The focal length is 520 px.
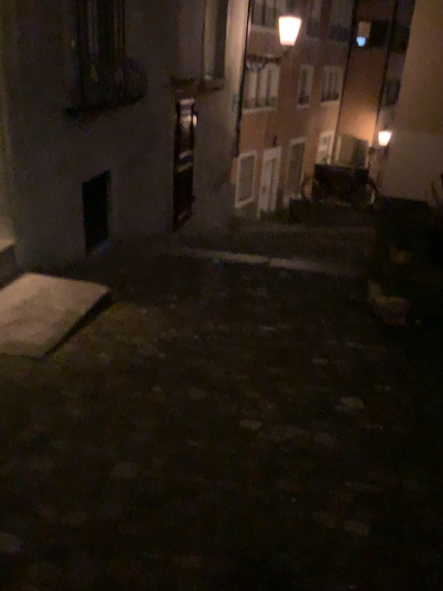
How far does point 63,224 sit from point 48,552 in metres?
3.05

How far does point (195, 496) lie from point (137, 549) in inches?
12.2

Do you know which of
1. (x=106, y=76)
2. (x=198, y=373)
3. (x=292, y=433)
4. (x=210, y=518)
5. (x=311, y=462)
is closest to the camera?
(x=210, y=518)

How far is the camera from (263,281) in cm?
458

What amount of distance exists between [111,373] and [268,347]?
3.33 feet

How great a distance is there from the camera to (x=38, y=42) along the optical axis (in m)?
3.50

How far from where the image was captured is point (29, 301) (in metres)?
3.27

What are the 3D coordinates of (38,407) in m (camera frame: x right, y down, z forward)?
(-0.80, 0.49, 2.27)

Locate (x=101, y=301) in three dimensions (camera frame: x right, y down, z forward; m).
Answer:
(-0.81, 0.04, 3.51)

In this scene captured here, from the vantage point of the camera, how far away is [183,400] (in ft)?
8.11

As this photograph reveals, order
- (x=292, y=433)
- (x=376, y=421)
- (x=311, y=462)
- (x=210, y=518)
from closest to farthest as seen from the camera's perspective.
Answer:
(x=210, y=518)
(x=311, y=462)
(x=292, y=433)
(x=376, y=421)

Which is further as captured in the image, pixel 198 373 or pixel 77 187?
pixel 77 187

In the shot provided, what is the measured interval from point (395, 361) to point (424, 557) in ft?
5.14

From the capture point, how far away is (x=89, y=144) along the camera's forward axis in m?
4.54

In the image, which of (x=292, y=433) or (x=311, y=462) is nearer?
(x=311, y=462)

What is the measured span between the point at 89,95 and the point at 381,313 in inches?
113

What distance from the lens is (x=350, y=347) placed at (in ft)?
10.8

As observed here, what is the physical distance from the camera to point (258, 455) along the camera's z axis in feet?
6.90

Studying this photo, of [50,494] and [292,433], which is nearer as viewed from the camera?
[50,494]

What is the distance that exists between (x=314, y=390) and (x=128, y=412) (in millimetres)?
974

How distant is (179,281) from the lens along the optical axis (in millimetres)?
4325

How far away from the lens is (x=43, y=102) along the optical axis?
3663 mm

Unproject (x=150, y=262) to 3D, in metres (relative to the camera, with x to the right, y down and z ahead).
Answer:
(-0.66, -0.31, 4.81)
